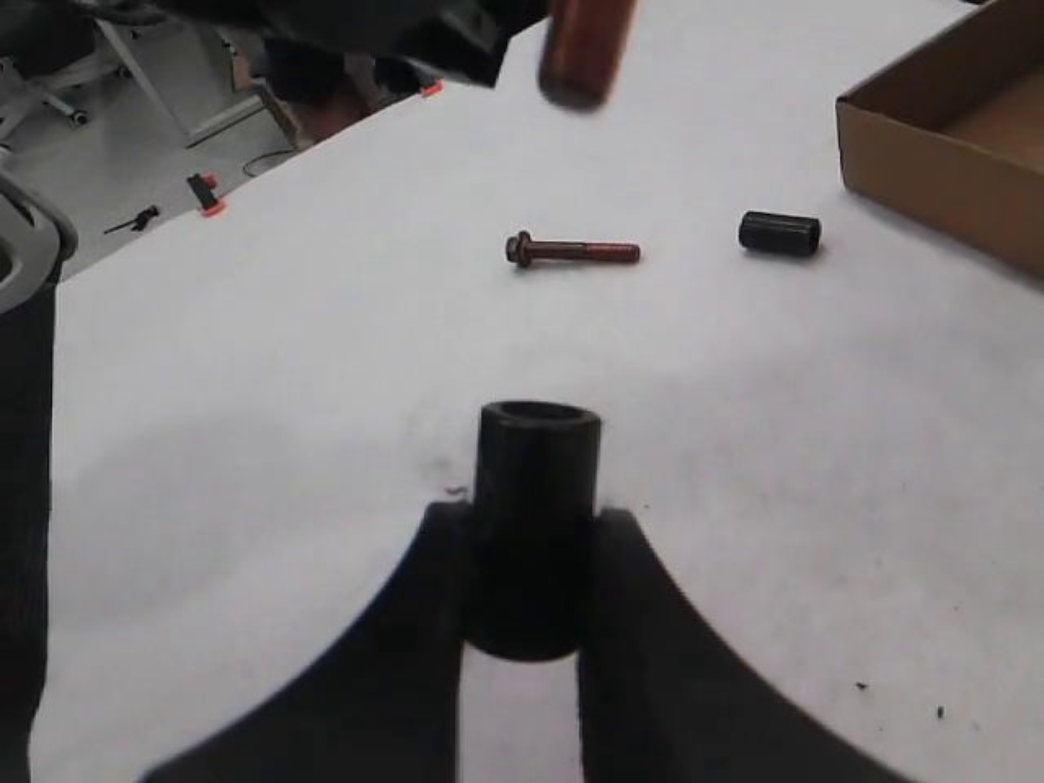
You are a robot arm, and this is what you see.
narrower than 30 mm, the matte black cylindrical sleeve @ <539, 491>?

yes

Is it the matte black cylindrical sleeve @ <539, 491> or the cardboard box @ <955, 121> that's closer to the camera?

matte black cylindrical sleeve

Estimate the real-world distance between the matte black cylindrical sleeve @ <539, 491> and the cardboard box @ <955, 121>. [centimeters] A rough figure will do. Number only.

37

